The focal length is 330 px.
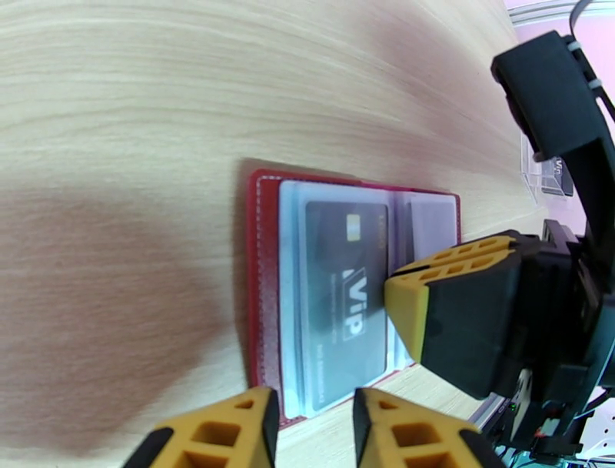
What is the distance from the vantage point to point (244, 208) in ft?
0.38

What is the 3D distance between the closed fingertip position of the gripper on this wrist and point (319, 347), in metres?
0.04

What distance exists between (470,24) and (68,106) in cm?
38.4

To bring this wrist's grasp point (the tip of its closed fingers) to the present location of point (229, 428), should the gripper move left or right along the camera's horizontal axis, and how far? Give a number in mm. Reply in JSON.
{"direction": "left", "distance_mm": 23}

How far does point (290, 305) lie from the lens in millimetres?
119

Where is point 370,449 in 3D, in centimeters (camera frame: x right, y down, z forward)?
(1.5, 5.1, 6.6)

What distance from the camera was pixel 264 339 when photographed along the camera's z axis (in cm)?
11.5

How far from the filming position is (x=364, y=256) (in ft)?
0.46

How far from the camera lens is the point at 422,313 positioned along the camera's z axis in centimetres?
11.5

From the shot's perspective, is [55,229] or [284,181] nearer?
[55,229]

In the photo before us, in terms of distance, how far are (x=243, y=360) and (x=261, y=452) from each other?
4.9cm

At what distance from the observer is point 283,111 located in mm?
123

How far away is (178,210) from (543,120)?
127mm

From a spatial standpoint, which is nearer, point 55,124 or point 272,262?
point 55,124

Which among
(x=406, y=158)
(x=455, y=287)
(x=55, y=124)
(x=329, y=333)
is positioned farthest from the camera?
(x=406, y=158)

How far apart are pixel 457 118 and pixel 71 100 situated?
0.24m

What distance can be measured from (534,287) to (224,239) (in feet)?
0.36

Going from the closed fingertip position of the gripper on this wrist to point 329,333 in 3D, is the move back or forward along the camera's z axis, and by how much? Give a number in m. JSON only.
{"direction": "forward", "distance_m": 0.039}

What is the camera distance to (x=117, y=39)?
0.08 meters

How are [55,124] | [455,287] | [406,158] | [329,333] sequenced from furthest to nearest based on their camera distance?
[406,158] → [329,333] → [455,287] → [55,124]

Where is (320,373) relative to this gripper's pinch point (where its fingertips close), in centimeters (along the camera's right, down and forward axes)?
(0.2, 0.7, 3.7)

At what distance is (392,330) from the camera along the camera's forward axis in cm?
15.7

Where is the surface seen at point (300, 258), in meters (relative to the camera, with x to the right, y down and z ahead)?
(-0.004, 0.006, 0.120)

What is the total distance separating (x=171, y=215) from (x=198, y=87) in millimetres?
47

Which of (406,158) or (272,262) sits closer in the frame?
(272,262)

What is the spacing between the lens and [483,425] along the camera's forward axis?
0.980 ft

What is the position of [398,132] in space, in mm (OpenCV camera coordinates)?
(49, -61, 170)
